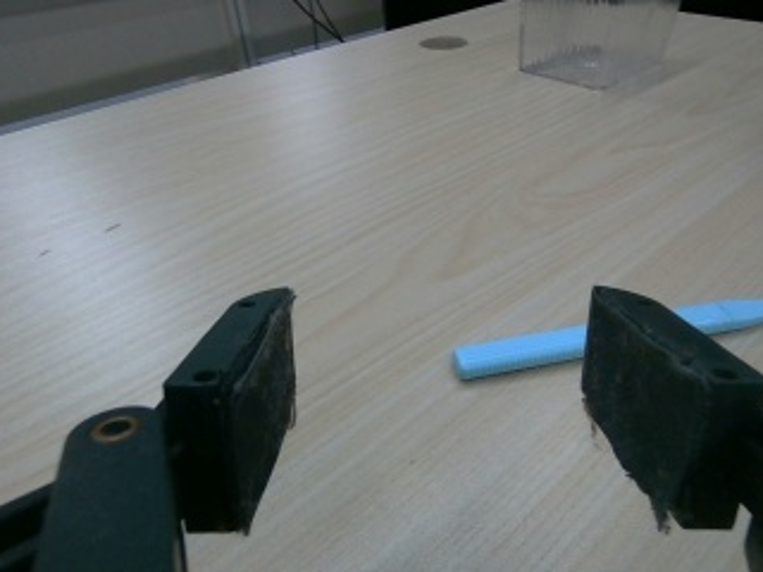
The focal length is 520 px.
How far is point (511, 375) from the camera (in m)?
0.18
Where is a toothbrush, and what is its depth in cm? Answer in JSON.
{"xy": [511, 353], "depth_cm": 18.0}
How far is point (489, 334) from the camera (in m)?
0.20
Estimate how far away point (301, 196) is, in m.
0.28
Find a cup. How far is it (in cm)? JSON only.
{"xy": [592, 41], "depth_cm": 37.6}
